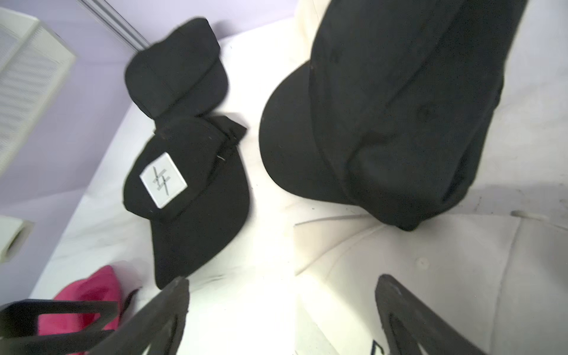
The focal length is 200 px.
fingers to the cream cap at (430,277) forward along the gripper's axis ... 1.4 centimeters
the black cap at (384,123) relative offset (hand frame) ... right by 5.3 centimeters; up by 6.3 centimeters; forward by 4.2 centimeters
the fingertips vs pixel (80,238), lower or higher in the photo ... lower
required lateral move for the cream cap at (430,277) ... right
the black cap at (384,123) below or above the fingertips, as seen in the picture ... above
